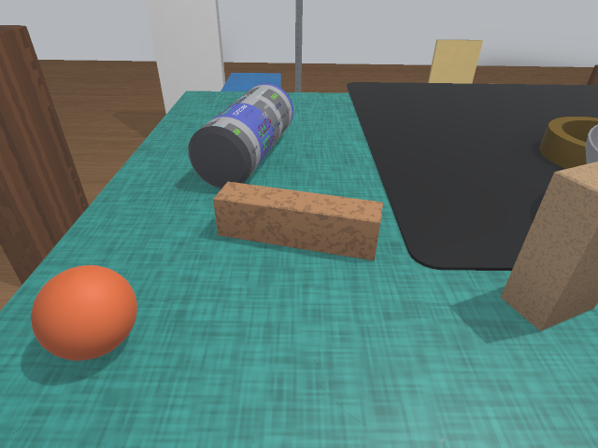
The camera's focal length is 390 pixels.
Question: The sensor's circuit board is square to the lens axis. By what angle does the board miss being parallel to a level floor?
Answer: Roughly 55 deg.

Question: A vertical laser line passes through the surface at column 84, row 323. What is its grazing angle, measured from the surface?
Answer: Roughly 28 deg.

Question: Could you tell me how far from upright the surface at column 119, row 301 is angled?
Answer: Roughly 27 deg.

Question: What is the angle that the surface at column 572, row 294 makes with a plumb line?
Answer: Roughly 0 deg.

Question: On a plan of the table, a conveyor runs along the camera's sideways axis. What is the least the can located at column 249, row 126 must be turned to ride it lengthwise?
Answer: Roughly 76 deg.

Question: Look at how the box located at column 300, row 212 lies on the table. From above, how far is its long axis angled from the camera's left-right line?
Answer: Roughly 14 deg.

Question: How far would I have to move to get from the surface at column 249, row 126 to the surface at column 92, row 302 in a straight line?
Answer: Roughly 18.9 cm.

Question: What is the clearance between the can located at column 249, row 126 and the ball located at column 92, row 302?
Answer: Roughly 13.3 cm.

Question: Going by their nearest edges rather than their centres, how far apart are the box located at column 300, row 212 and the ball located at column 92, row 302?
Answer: Roughly 7.7 cm.

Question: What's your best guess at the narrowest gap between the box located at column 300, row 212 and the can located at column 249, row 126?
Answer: Roughly 3.4 cm.

